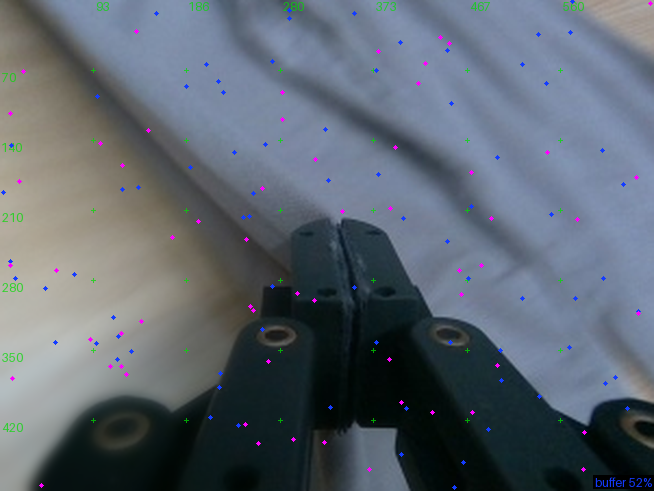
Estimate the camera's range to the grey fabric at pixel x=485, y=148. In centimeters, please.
23.0 cm
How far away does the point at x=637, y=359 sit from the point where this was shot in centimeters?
18.0 cm
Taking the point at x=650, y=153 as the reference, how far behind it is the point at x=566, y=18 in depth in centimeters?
6.5 cm
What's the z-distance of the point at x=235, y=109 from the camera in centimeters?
20.9 cm
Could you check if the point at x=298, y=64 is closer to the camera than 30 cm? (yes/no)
yes
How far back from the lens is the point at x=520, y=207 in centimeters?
21.1 cm
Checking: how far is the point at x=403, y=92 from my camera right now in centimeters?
23.9 cm
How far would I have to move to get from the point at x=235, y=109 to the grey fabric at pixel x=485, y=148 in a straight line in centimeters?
11.9 cm
